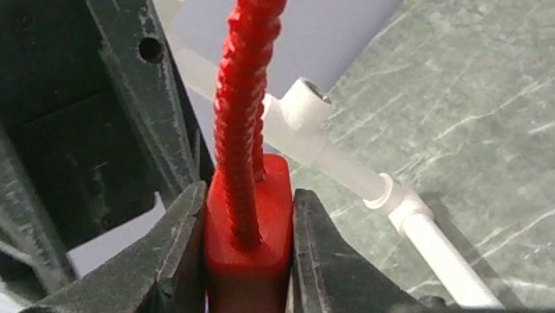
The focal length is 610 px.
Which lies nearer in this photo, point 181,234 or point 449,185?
point 181,234

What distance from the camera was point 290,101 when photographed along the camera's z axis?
47.5 centimetres

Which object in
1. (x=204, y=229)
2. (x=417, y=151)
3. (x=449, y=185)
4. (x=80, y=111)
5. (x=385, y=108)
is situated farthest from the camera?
(x=385, y=108)

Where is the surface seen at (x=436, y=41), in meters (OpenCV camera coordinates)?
(0.174, -0.127, 0.659)

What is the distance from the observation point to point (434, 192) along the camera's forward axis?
55.6cm

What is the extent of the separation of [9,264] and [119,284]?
0.130 meters

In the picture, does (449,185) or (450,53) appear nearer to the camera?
(449,185)

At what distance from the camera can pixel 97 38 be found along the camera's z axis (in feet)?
0.629

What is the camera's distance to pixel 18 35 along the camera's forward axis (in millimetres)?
185

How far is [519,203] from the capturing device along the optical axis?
0.478 metres

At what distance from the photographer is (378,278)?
0.295ft

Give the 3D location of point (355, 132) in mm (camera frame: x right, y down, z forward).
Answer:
(90, -29, 699)

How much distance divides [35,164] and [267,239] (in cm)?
10.9

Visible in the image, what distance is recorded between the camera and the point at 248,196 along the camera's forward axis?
0.362 feet

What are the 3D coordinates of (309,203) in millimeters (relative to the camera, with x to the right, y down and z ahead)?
(7, 10, 130)

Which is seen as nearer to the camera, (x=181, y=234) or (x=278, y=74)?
(x=181, y=234)

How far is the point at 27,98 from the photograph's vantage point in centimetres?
19.1

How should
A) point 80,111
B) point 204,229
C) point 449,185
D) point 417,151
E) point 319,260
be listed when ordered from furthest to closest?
point 417,151
point 449,185
point 80,111
point 204,229
point 319,260

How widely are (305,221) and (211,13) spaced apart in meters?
0.650

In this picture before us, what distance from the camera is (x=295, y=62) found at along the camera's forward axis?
2.590 ft

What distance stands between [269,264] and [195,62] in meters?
0.347

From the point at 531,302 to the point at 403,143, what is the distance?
0.229 meters
